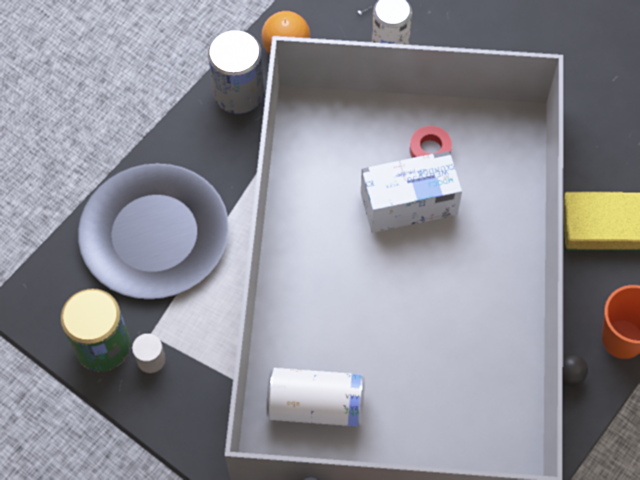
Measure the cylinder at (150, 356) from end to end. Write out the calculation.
Real size ≈ 5.2 cm
Edges: (143, 335), (155, 371)
Size in pixels = √((155 − 143)² + (371 − 335)²) = 38 px
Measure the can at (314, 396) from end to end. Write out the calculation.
Real size ≈ 12.2 cm
Edges: (267, 393), (363, 400)
Size in pixels = √((363 − 267)² + (400 − 393)²) = 96 px
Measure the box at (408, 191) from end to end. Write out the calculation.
Real size ≈ 13.1 cm
Edges: (363, 201), (458, 181)
Size in pixels = √((458 − 363)² + (201 − 181)²) = 97 px
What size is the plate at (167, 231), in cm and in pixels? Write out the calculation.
Real size ≈ 20.5 cm
Edges: (78, 231), (227, 231)
Size in pixels = 227 − 78 = 149 px
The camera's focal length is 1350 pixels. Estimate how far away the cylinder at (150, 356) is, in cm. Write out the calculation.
Depth = focal length × real size ÷ size in pixels = 1350 × 5.2 ÷ 38 = 184.7 cm
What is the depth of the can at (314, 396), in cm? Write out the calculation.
Depth = focal length × real size ÷ size in pixels = 1350 × 12.2 ÷ 96 = 171.6 cm
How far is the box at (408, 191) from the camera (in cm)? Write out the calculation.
Depth = focal length × real size ÷ size in pixels = 1350 × 13.1 ÷ 97 = 182.3 cm
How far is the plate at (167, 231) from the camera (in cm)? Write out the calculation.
Depth = focal length × real size ÷ size in pixels = 1350 × 20.5 ÷ 149 = 185.7 cm
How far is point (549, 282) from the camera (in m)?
1.784
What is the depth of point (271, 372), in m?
1.714
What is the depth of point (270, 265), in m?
1.842
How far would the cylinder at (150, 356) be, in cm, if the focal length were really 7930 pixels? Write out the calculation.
Depth = focal length × real size ÷ size in pixels = 7930 × 5.2 ÷ 38 = 1085.2 cm
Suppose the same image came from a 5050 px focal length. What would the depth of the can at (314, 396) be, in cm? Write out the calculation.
Depth = focal length × real size ÷ size in pixels = 5050 × 12.2 ÷ 96 = 641.8 cm
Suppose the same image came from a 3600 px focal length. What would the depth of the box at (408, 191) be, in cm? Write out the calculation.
Depth = focal length × real size ÷ size in pixels = 3600 × 13.1 ÷ 97 = 486.2 cm
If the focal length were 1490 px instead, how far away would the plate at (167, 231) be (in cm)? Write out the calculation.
Depth = focal length × real size ÷ size in pixels = 1490 × 20.5 ÷ 149 = 205.0 cm
